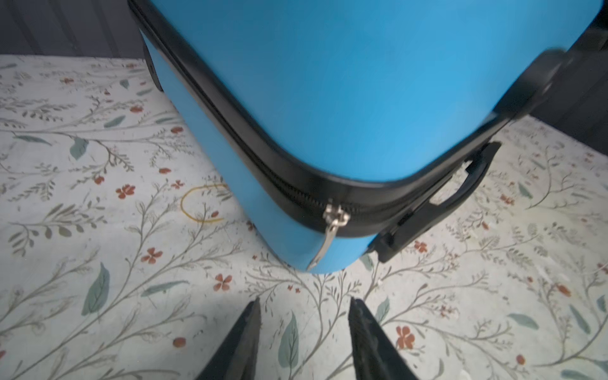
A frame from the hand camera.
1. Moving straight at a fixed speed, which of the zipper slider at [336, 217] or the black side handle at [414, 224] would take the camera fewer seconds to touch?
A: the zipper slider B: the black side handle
A: the zipper slider
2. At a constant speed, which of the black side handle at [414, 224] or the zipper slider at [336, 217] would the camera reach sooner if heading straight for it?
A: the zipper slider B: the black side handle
A: the zipper slider
